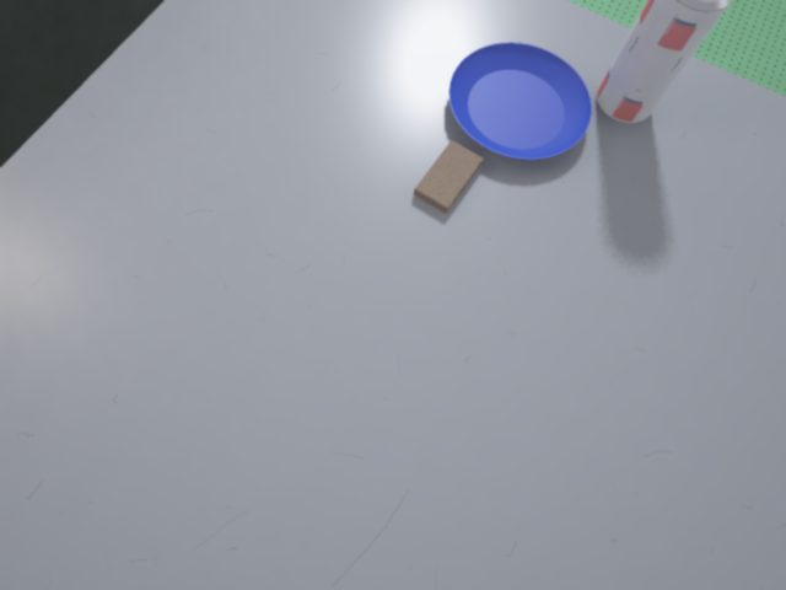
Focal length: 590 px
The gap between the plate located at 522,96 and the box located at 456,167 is 9 millimeters.
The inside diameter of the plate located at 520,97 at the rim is 128 millimeters.
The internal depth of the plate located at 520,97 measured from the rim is 14 millimeters.
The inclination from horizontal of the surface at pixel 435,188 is 0°.
